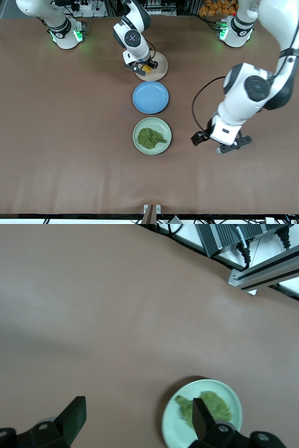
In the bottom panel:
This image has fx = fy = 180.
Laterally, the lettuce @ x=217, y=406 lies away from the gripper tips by 17cm right.
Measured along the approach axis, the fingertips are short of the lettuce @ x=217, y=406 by 27cm.
